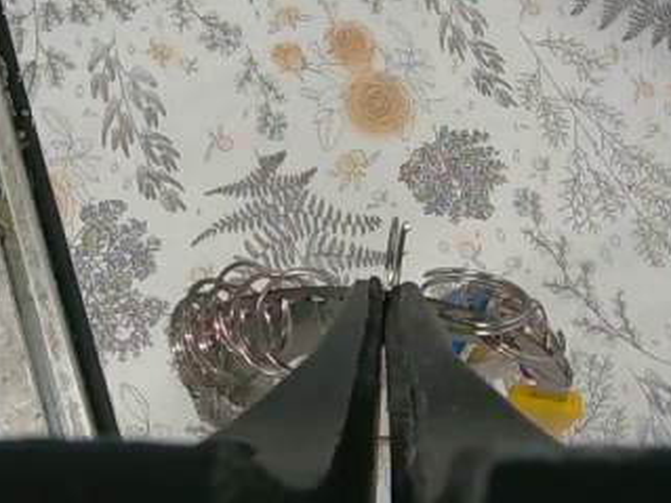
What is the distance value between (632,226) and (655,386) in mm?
92

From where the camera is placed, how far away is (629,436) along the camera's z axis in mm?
434

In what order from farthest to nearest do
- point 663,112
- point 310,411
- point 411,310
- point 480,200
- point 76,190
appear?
point 663,112 → point 480,200 → point 76,190 → point 411,310 → point 310,411

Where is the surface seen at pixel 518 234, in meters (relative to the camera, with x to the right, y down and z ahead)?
(0.103, -0.010, 0.458)

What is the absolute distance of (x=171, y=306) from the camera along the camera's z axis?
0.42 m

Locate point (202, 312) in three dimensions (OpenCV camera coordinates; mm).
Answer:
(-64, 29, 410)

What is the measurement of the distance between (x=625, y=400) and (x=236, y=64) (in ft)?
0.93

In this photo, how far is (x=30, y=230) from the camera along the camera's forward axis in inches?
16.36

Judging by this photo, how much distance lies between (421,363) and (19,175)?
0.37 metres

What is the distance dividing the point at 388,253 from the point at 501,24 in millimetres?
172

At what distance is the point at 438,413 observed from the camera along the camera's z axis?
0.284ft

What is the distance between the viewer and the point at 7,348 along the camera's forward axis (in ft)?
1.31

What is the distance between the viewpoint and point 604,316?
0.45 meters

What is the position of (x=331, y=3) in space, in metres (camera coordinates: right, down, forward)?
(-0.002, -0.148, 0.482)

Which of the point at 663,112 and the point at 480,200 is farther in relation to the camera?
the point at 663,112

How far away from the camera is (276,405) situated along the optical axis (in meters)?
0.09

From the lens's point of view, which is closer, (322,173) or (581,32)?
(322,173)

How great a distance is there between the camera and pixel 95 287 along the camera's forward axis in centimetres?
41.4

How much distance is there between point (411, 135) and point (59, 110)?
189mm

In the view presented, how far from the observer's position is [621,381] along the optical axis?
0.44 meters

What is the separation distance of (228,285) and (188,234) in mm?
37

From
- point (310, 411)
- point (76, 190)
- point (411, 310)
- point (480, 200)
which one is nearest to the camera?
point (310, 411)

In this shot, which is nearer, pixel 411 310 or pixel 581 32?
pixel 411 310
